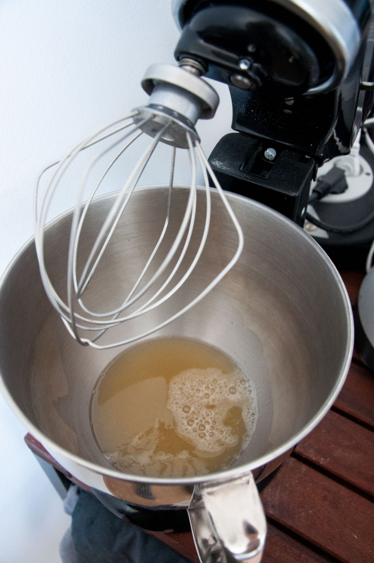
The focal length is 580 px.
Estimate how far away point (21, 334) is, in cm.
33.8
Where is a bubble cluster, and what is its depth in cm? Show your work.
Location: (210, 408)
Opposite edges: (171, 380), (250, 436)
Size in pixels = √((250 − 171)² + (436 − 380)²) = 97 px
True size ≈ 6.6 cm
Depth = focal length × true size ÷ size in pixels = 580 × 6.6 ÷ 97 = 39.5 cm
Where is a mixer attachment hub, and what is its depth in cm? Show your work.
Location: (175, 102)
Opposite edges: (164, 141), (189, 59)
Size in pixels = √((189 − 164)² + (141 − 59)²) = 86 px
True size ≈ 4.0 cm
Depth = focal length × true size ÷ size in pixels = 580 × 4.0 ÷ 86 = 27.0 cm
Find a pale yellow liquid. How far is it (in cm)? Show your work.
Location: (172, 410)
Opposite edges: (91, 412), (256, 406)
Size in pixels = √((256 − 91)² + (412 − 406)²) = 165 px
True size ≈ 11.1 cm
Depth = focal length × true size ÷ size in pixels = 580 × 11.1 ÷ 165 = 39.0 cm
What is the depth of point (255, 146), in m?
0.37
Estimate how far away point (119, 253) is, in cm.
39.4
